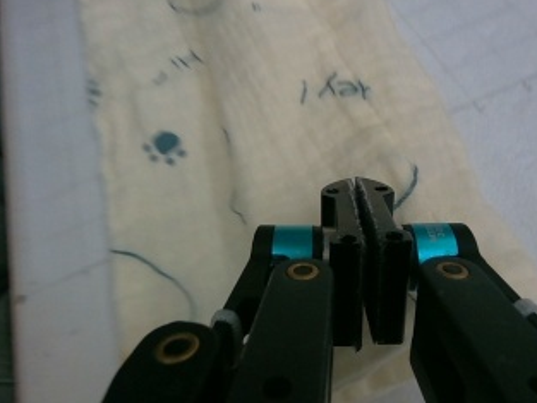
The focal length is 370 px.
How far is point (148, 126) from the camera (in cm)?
16.6
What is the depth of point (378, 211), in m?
0.090
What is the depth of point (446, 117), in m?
0.152
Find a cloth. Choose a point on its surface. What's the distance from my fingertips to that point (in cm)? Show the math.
Where the fingertips would meet: pixel (344, 218), depth ~ 11.2 cm
Cloth: pixel (263, 98), depth ~ 16.6 cm
Ahead = object depth - fingertip depth = 16.6 - 11.2 = 5.4 cm
Right of the fingertips ~ -3.2 cm
Down from the fingertips ~ -5.0 cm
Straight-line distance = sqrt(ahead**2 + right**2 + down**2) = sqrt(5.4**2 + (-3.2)**2 + (-5.0)**2) = 8.0 cm
